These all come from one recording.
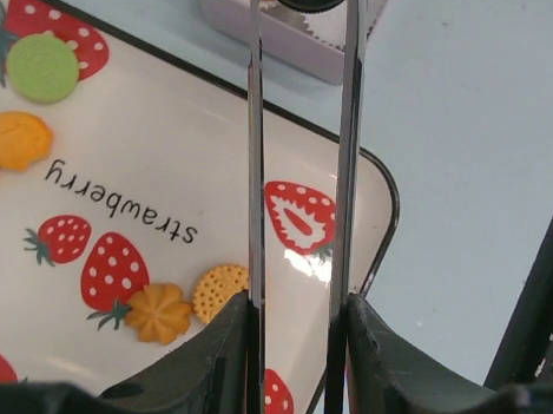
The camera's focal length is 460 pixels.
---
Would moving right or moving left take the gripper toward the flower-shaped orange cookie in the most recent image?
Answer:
left
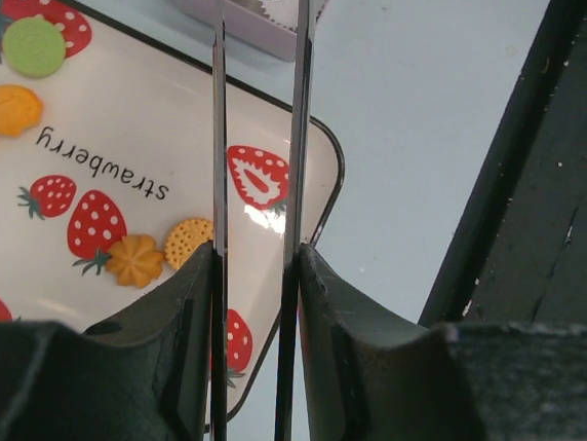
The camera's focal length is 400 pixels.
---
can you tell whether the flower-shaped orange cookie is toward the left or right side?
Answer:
left
